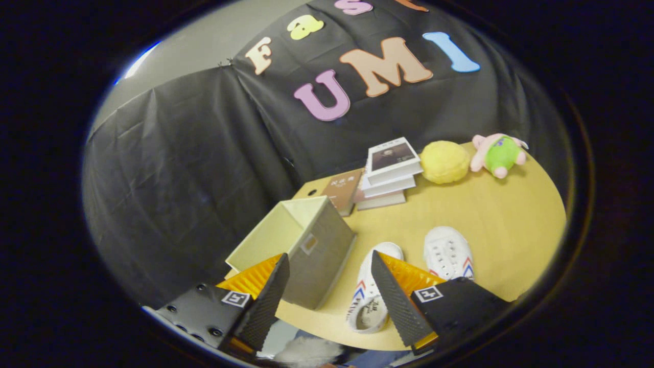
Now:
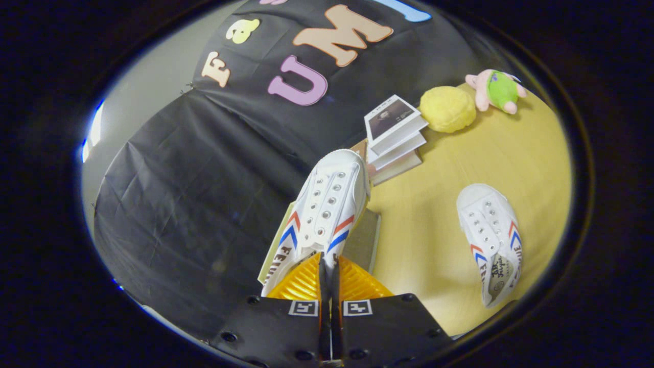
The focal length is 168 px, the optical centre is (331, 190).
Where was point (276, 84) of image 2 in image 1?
[304, 90]
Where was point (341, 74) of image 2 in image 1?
[364, 103]
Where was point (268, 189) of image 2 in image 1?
[256, 184]
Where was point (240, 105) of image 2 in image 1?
[263, 97]
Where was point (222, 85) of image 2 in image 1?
[257, 72]
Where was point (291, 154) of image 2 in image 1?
[288, 160]
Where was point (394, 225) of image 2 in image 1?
[364, 246]
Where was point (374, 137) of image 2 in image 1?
[373, 169]
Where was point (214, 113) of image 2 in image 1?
[237, 95]
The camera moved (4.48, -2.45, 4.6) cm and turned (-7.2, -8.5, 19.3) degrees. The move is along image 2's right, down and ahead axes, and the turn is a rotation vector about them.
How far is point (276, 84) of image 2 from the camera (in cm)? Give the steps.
Match in image 1: (304, 90)
Lens distortion: too large to triangulate
Depth ≈ 77.0 cm
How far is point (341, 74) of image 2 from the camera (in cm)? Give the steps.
Match in image 1: (364, 103)
Lens distortion: too large to triangulate
Depth ≈ 65.5 cm
